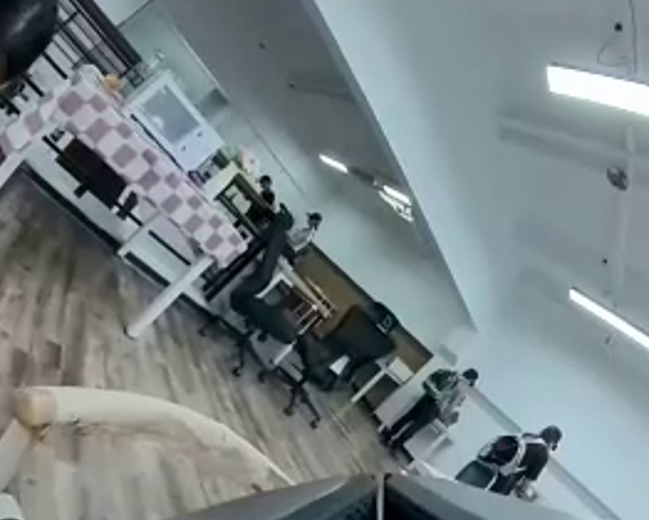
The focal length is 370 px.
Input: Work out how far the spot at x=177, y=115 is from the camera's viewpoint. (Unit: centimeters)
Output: 193.7 centimeters.
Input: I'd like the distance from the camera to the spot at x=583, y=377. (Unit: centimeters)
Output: 425.2 centimeters.
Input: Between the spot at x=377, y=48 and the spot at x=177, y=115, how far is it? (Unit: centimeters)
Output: 205.7 centimeters.
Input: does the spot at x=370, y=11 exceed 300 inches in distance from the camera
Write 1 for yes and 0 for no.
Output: 0
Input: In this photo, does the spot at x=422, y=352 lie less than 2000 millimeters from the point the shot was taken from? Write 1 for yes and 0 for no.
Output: 0
